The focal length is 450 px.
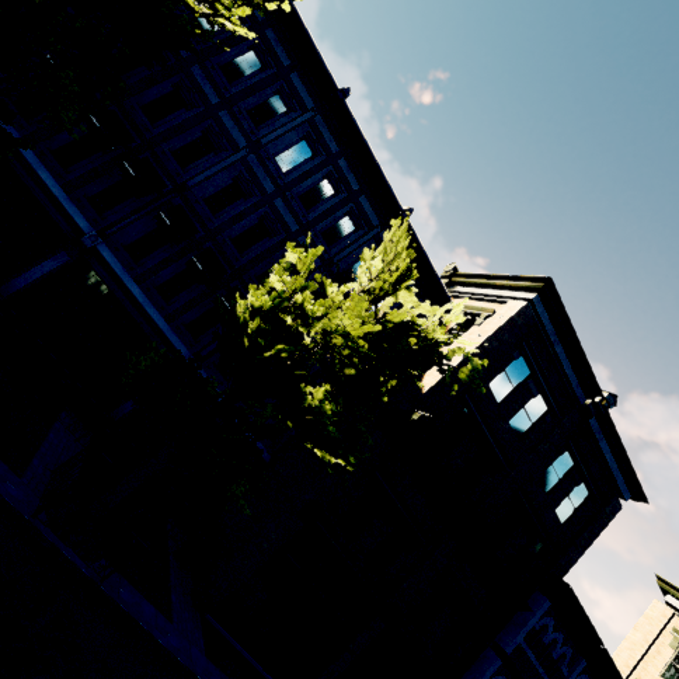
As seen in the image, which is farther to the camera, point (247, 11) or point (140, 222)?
point (140, 222)

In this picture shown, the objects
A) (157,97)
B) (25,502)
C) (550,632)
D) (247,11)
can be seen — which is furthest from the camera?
(550,632)

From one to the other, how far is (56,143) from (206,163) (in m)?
4.37

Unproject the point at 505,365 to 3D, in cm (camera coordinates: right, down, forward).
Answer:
(606, 85, 1617)

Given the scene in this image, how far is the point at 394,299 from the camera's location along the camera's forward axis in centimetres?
1242

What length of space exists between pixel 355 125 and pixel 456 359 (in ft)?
30.5

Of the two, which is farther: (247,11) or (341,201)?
(341,201)

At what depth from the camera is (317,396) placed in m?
10.8

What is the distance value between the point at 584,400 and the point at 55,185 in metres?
20.0

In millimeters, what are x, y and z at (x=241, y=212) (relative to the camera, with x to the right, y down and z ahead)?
(-3400, -4567, 15673)

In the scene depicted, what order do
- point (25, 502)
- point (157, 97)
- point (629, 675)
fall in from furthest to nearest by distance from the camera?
point (629, 675) → point (157, 97) → point (25, 502)

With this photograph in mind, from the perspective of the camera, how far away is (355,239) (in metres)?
17.6

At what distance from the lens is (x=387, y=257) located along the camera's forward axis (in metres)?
11.4

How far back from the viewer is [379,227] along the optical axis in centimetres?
1777

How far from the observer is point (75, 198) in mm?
13934

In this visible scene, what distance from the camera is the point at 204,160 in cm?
1507

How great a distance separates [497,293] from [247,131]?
11.2m

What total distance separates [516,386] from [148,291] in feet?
44.3

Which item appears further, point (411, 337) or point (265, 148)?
point (265, 148)

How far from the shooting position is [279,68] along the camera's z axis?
50.3 ft

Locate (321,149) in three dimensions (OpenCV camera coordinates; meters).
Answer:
(-0.62, -7.29, 16.54)

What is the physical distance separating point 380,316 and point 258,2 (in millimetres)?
7784

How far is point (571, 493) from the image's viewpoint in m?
18.9
